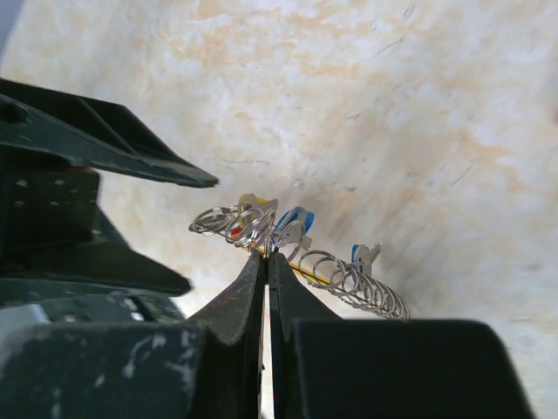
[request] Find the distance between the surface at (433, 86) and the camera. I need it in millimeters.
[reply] About 229 mm from the camera.
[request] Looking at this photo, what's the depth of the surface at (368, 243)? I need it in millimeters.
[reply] It's about 244 mm away.
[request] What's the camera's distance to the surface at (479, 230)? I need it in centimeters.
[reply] Somewhere near 21.3 cm.
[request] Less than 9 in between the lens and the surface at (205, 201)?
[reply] no
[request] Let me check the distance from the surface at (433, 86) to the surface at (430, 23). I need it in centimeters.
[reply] Approximately 4.5 cm.
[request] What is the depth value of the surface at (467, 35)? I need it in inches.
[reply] Estimated at 8.7 in.
